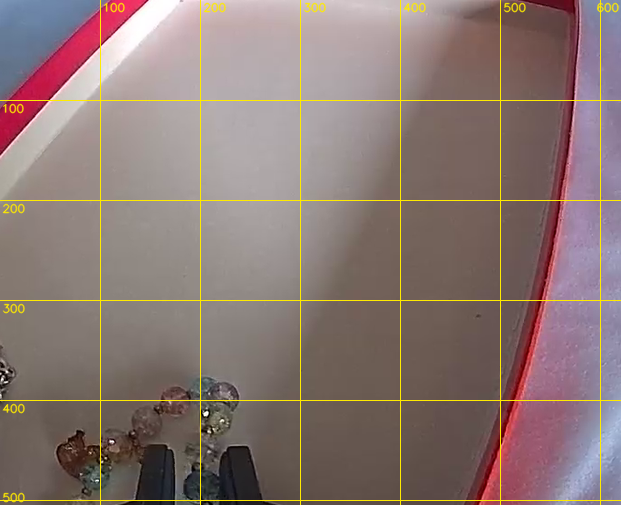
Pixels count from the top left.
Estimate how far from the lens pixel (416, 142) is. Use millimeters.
188
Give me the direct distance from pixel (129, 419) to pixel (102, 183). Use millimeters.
100
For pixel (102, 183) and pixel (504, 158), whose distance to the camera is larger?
pixel (102, 183)
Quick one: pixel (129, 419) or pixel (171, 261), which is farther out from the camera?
pixel (171, 261)
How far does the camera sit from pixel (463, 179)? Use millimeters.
174
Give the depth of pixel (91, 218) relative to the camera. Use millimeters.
192
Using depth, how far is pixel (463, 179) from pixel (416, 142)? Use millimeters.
23
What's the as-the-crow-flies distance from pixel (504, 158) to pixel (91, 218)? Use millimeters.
146
